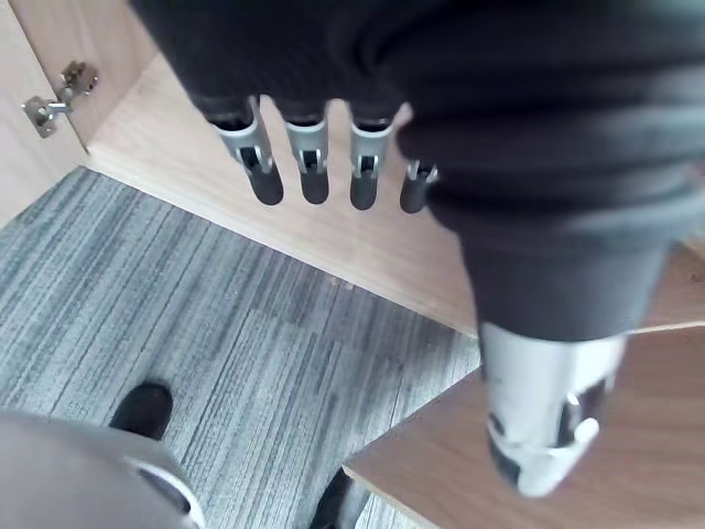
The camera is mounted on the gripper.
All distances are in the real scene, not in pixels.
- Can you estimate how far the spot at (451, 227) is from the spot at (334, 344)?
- 57.2 centimeters
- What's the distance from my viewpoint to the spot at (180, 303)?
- 51.6 centimeters
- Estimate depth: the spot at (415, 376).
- 65.6 centimeters
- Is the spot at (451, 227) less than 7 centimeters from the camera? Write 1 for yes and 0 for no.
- 1
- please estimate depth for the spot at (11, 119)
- 32.4 centimeters
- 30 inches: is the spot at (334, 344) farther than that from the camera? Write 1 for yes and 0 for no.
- 0
